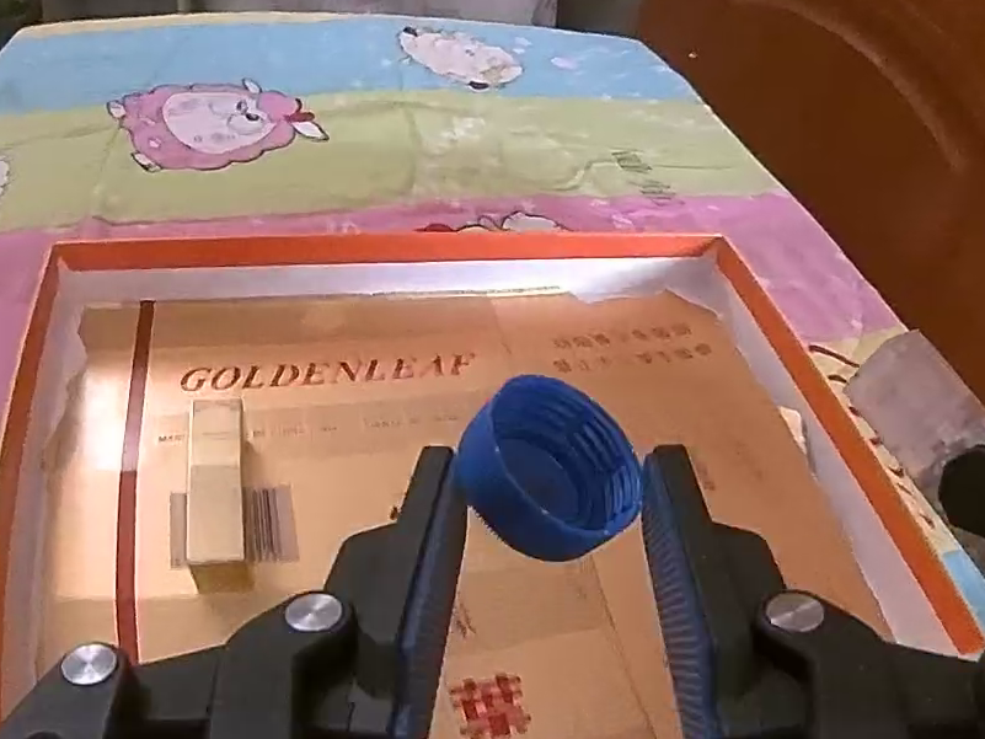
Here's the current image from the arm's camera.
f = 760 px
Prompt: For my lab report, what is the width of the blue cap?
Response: 1.2 inches.

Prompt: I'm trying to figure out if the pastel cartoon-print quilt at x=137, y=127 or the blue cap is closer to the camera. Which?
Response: The blue cap.

